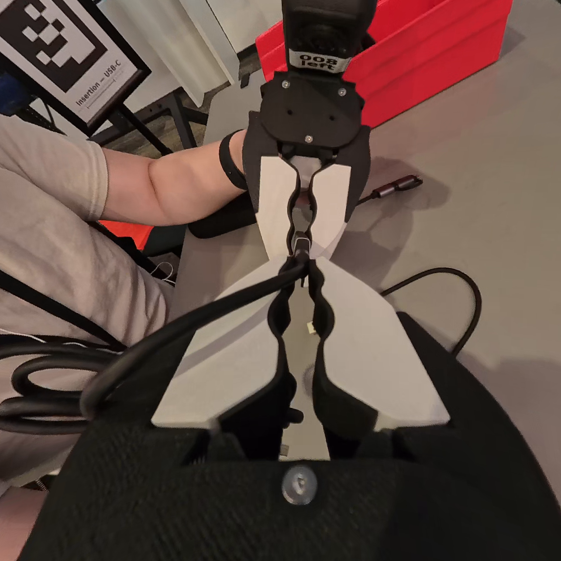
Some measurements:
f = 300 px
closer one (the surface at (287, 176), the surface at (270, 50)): the surface at (287, 176)
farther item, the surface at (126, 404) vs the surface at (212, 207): the surface at (212, 207)
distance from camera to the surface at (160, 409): 7 cm
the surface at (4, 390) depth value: 31 cm
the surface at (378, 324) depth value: 9 cm
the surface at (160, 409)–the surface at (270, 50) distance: 57 cm
